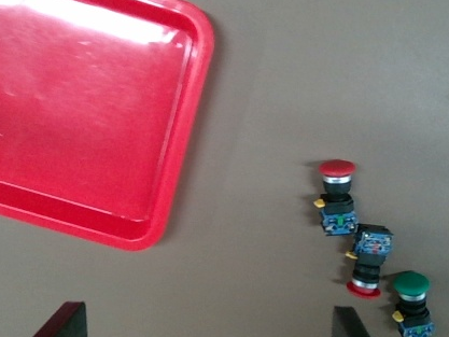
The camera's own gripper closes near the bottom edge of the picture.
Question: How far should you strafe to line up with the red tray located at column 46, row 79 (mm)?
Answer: 190 mm left

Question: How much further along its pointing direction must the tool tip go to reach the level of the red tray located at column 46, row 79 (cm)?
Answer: 29 cm

